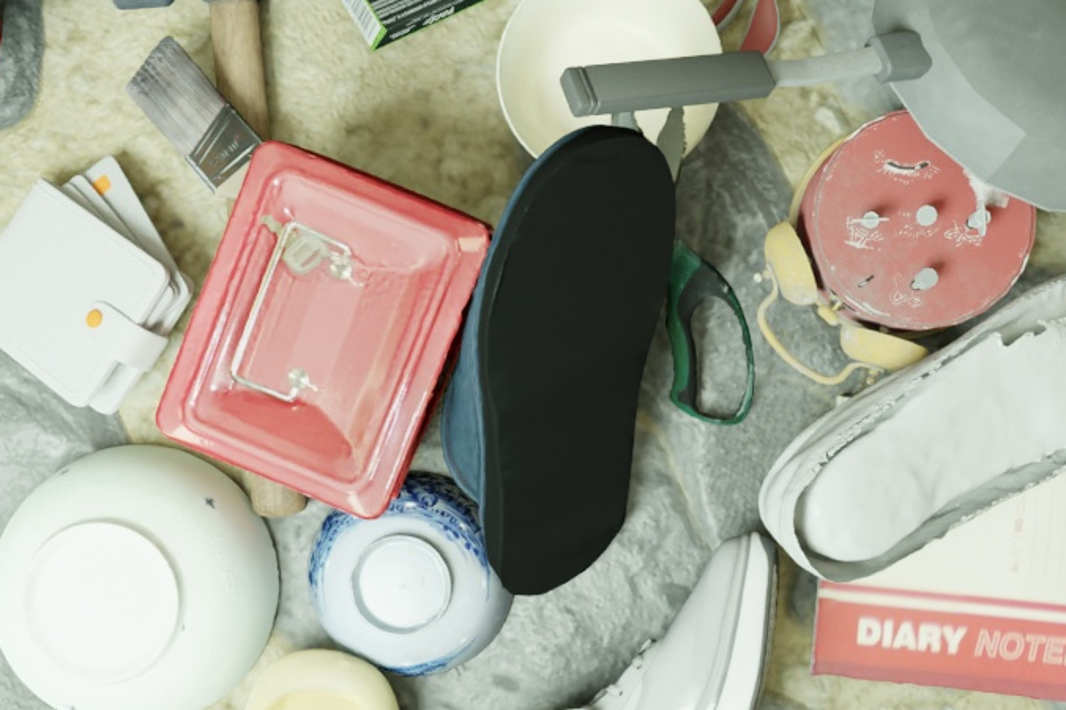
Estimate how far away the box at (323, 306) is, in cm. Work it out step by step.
Edges: (377, 177), (266, 478)
Actual size across the view ≈ 16.0 cm
Size in the image = √((377 - 266)² + (478 - 177)²) = 321 px
Focal length ≈ 1450 px
Depth = focal length × actual size / size in the image = 1450 × 16.0 / 321 = 72.3 cm
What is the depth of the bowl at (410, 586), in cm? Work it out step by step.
Edges: (336, 512), (418, 676)
Actual size across the view ≈ 9.7 cm
Size in the image = √((418 - 336)² + (676 - 512)²) = 183 px
Depth = focal length × actual size / size in the image = 1450 × 9.7 / 183 = 76.9 cm
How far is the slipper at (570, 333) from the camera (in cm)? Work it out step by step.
Edges: (597, 125), (511, 594)
Actual size across the view ≈ 23.4 cm
Size in the image = √((597 - 511)² + (594 - 125)²) = 477 px
Depth = focal length × actual size / size in the image = 1450 × 23.4 / 477 = 71.1 cm
